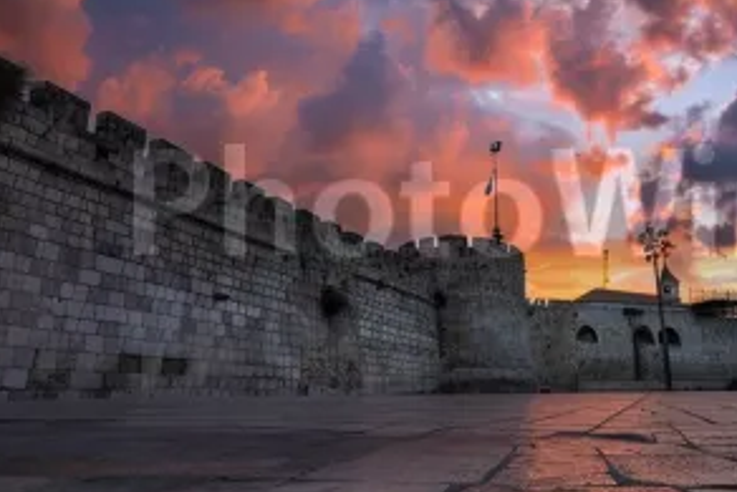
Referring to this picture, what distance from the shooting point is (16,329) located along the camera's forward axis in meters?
9.53

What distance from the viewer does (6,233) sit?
380 inches

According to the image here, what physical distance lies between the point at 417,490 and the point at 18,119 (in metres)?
9.55

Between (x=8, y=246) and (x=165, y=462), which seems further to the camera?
(x=8, y=246)

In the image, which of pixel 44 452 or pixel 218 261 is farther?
pixel 218 261

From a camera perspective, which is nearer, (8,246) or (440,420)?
(440,420)

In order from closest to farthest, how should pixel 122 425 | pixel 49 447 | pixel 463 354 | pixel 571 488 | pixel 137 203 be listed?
1. pixel 571 488
2. pixel 49 447
3. pixel 122 425
4. pixel 137 203
5. pixel 463 354

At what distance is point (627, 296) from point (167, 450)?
57.6 metres

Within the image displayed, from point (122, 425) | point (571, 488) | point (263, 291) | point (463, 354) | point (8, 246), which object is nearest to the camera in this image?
point (571, 488)

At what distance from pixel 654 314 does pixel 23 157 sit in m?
41.0

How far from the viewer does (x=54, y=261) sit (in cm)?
1028

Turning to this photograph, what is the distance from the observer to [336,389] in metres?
17.0

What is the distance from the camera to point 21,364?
9.52m

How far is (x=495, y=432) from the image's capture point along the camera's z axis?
3738 mm

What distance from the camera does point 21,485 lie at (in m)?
1.94

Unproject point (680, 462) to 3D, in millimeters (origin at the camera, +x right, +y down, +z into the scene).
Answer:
(1015, 702, 2247)

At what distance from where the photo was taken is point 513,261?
26.5 m

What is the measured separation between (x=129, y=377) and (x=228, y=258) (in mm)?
3252

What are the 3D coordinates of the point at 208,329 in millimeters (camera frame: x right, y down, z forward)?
(-2669, 1412, 13109)

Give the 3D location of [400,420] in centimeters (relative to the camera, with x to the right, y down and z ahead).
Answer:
(25, 119, 506)

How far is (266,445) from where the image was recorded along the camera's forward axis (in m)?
3.06

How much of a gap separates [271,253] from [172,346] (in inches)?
138

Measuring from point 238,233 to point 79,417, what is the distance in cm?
897
